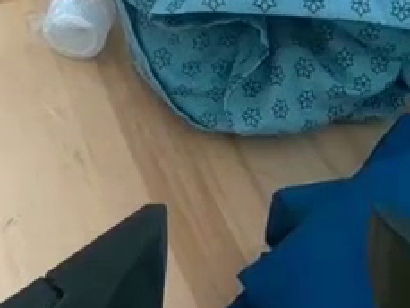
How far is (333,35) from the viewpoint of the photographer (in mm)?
255

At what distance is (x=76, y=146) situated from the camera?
10.71 inches

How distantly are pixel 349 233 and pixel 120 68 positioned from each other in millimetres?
158

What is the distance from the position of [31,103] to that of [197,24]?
0.10m

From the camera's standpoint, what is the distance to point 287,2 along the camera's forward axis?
0.704 feet

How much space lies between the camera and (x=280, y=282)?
8.13 inches

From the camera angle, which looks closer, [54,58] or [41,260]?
[41,260]

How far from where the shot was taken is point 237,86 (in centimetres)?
26.3

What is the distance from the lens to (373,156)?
0.814 ft

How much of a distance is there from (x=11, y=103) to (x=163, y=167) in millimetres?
81

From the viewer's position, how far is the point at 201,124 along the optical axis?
0.904 ft

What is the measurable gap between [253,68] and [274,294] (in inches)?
3.85

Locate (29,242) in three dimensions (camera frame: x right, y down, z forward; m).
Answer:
(-0.070, 0.035, 0.238)

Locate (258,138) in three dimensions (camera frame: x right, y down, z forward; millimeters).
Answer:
(27, -8, 289)

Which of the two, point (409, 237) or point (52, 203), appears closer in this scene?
point (409, 237)

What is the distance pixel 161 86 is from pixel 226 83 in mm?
30

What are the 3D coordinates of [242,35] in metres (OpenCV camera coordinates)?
(0.017, -0.053, 0.255)

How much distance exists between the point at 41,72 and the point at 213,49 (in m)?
0.09

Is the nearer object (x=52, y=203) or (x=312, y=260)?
(x=312, y=260)

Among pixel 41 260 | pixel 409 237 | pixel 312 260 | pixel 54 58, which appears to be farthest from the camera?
pixel 54 58

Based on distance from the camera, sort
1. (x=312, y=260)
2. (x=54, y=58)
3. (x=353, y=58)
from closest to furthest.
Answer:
(x=312, y=260) → (x=353, y=58) → (x=54, y=58)

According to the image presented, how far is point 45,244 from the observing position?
238 mm

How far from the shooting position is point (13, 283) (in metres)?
0.23
